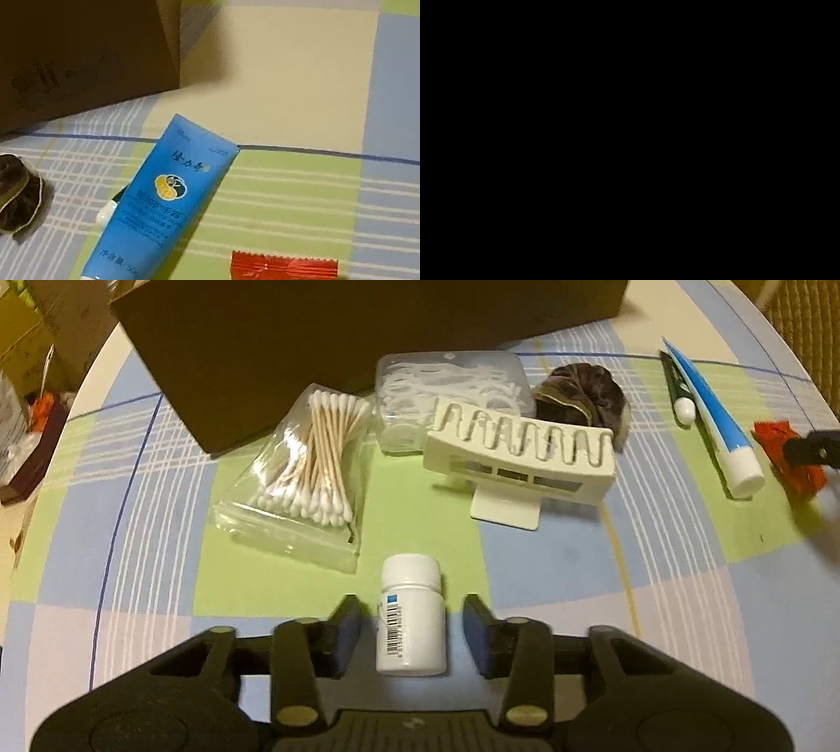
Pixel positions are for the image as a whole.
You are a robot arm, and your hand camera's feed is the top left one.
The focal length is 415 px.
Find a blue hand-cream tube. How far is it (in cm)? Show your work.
Location: (158, 218)
Endpoints: (114, 209), (173, 249)
Size in pixels = sqrt((173 - 114)**2 + (249 - 209)**2) = 71 px
Real size ~ 3.7 cm
Distance from the camera = focal length * real size / size in pixels = 415 * 3.7 / 71 = 21.6 cm
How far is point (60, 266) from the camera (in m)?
0.21
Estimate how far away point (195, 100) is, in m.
0.28
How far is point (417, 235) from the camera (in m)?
0.21
